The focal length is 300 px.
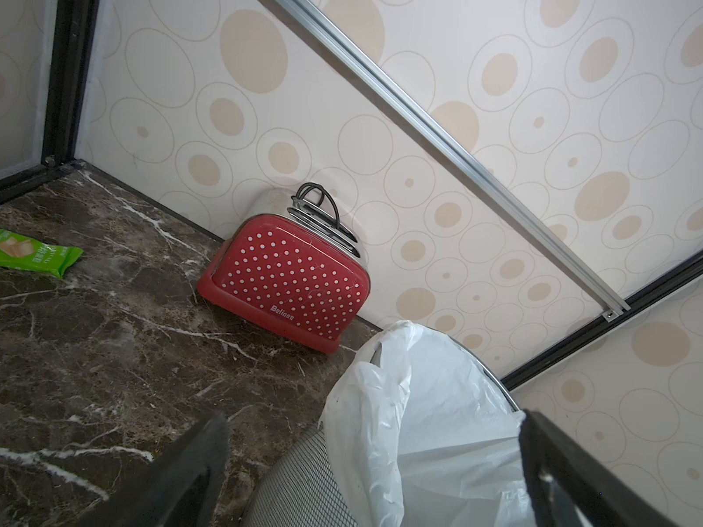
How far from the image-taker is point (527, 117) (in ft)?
1.684

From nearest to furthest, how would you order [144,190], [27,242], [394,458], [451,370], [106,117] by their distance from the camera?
[394,458] < [451,370] < [27,242] < [106,117] < [144,190]

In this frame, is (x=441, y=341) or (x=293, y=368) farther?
(x=293, y=368)

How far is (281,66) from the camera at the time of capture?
49.4 centimetres

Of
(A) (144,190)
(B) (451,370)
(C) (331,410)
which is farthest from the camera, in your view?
(A) (144,190)

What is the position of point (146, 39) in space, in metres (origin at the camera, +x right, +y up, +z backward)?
(-0.317, 0.328, -0.484)

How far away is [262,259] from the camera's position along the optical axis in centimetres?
48.4

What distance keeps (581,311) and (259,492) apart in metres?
0.853

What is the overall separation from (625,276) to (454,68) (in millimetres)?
653

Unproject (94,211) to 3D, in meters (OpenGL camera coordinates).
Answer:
(-0.416, 0.079, -0.511)

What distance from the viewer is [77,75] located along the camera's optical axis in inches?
19.49

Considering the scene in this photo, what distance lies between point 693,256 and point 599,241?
251 millimetres

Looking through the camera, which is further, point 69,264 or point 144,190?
point 144,190

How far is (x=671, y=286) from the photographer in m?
0.663

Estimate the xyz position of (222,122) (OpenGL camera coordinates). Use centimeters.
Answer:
(-22.9, 23.8, -54.8)

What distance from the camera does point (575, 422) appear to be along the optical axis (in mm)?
715

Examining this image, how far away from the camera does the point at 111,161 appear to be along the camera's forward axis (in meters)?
0.592

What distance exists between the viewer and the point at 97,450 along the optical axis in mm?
333

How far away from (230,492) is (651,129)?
881 millimetres

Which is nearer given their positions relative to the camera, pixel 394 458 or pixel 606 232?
pixel 394 458

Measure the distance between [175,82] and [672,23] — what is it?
2.649ft

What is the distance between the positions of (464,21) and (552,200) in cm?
37.1

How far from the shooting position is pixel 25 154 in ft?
1.737
